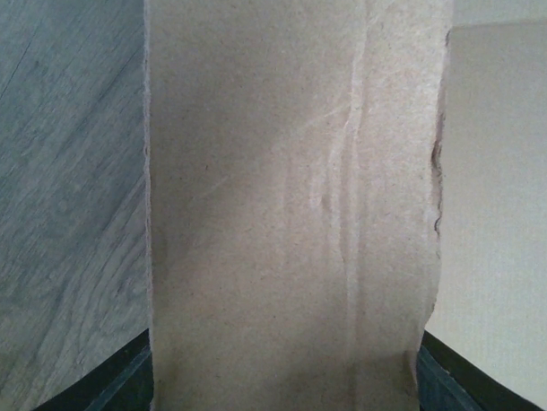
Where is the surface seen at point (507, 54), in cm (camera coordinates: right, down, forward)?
(14.7, -9.5, 21.5)

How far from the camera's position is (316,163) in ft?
0.220

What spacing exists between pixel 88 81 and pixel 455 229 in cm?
28.9

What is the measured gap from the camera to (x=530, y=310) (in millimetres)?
219

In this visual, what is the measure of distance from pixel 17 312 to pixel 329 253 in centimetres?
32.9

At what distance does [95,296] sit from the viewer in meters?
0.279

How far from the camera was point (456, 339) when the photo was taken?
8.97 inches

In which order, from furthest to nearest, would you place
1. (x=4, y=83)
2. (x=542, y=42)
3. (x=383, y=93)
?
(x=4, y=83) → (x=542, y=42) → (x=383, y=93)

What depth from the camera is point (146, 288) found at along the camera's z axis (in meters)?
0.269

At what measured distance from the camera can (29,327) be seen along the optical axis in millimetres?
292

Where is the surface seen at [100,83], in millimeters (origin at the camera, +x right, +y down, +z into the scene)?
(-133, -93, 271)

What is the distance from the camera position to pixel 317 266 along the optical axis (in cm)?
6.8

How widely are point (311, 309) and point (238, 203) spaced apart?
0.025m

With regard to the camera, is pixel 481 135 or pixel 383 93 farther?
pixel 481 135

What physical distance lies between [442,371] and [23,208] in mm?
328

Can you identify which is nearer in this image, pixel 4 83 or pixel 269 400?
pixel 269 400

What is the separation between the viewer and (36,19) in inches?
11.02

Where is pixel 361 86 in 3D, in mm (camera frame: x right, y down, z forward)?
(17, -22, 65)

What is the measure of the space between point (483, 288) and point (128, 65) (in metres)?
0.296

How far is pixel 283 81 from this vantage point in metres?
0.067

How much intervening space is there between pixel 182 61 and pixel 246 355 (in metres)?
0.059

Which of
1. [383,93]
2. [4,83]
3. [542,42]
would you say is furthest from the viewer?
[4,83]

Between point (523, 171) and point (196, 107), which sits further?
point (523, 171)
